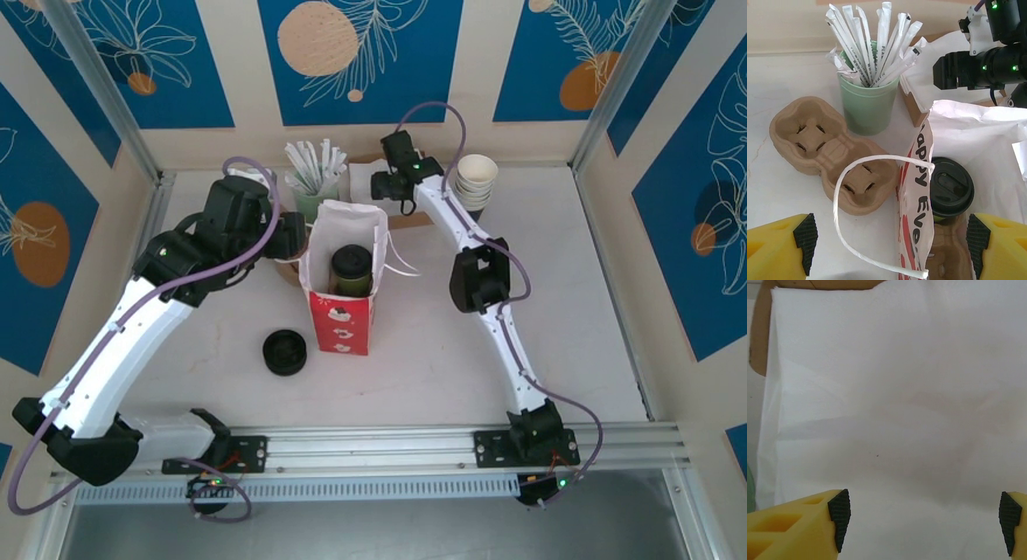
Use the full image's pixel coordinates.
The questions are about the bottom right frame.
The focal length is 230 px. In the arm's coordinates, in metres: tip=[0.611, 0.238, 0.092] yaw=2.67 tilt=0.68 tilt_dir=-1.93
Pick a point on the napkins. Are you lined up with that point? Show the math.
Napkins: pixel (928, 408)
Going straight down, the gripper lands at: (928, 495)
Offset right in the picture ≈ 0.001 m
Offset up in the picture ≈ 0.045 m
Picture right, in the arm's axes = (cos(yaw), sin(yaw)) = (cos(2.67), sin(2.67)) = (-0.891, 0.454)
Picture up, in the arm's axes = (-sin(yaw), cos(yaw)) = (-0.454, -0.891)
Move = offset right × picture right + offset up × picture up = 0.001 × (-0.891, 0.454) + 0.045 × (-0.454, -0.891) = (-0.021, -0.040) m
New position = tip + move = (0.611, 0.238) + (-0.021, -0.040) = (0.590, 0.198) m
Length of the move = √((-0.021)² + (-0.040)²) = 0.045 m
Lined up (within 0.02 m)? 0.045 ≥ 0.02, so no
